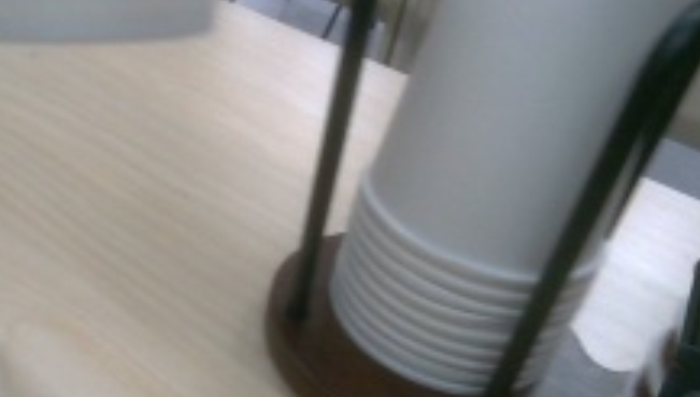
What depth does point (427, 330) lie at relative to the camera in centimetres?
20.1

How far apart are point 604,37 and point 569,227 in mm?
43

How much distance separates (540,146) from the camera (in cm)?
17.7

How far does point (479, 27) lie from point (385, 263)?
0.07 m

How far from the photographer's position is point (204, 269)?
0.25 m

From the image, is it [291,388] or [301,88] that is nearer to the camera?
[291,388]

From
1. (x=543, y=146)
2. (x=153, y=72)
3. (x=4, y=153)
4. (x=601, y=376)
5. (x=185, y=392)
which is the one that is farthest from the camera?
(x=153, y=72)

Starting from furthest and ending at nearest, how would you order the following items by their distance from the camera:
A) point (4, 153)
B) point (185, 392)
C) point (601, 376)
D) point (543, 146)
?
point (4, 153), point (601, 376), point (185, 392), point (543, 146)

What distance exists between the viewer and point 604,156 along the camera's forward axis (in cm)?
16.0

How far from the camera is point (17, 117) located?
31.0cm

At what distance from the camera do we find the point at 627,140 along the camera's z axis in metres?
0.16

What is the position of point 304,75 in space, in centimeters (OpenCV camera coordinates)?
(-2.9, -7.6, 44.0)

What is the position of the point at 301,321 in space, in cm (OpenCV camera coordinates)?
(-1.6, 3.9, 22.1)

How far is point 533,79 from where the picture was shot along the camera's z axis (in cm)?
17.1

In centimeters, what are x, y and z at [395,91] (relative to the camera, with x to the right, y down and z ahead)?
(2.7, -6.7, 45.4)

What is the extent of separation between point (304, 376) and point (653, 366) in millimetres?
94

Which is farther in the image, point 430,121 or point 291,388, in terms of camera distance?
point 291,388

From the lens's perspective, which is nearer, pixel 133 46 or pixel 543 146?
pixel 543 146

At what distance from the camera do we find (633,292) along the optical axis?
313mm

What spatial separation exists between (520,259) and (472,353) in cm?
3.2

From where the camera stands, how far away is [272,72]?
434 mm

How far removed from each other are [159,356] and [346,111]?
0.304 feet
